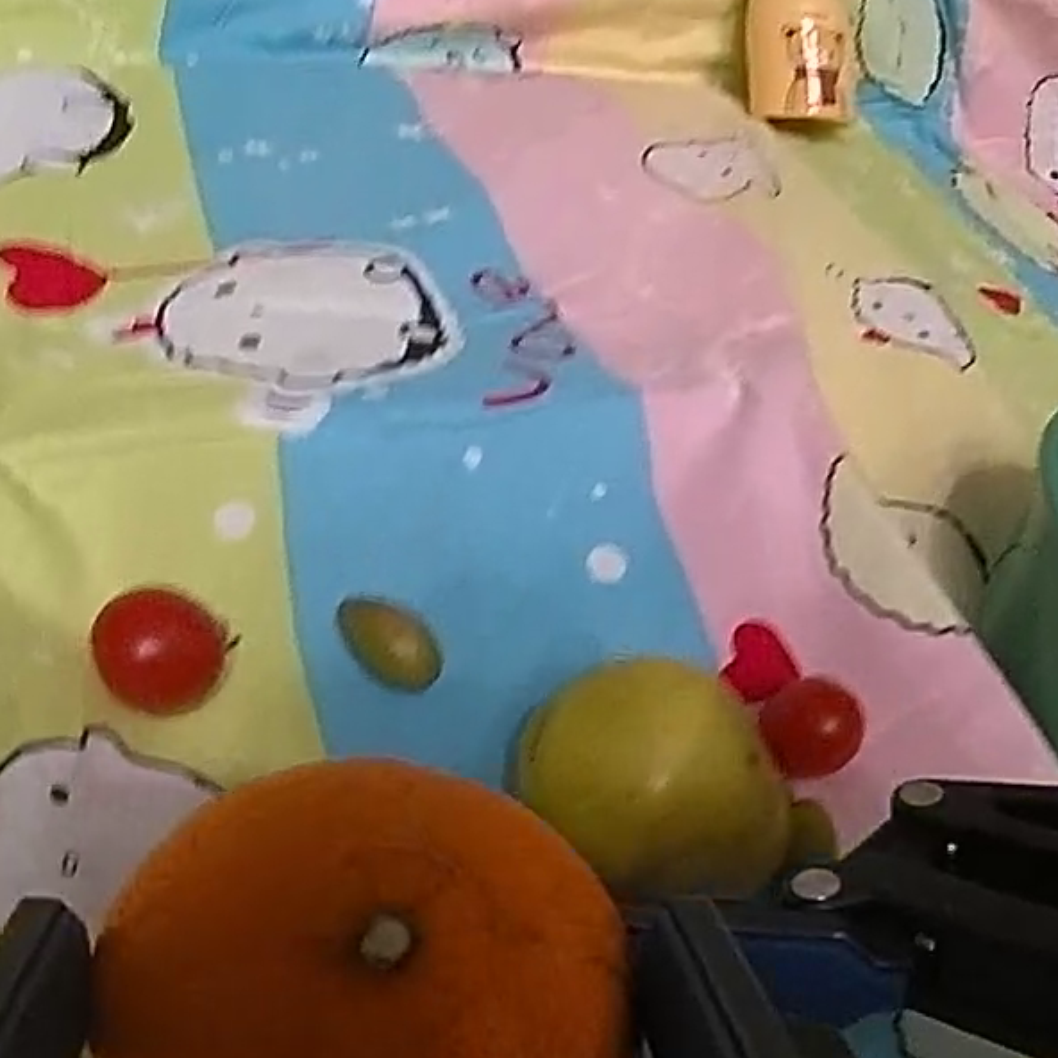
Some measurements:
**How wide should I open the fingers to get around the tomato @ 161,649?**
1.3 in.

**In this image, which is closer: the tomato @ 161,649 or the orange?**
The orange.

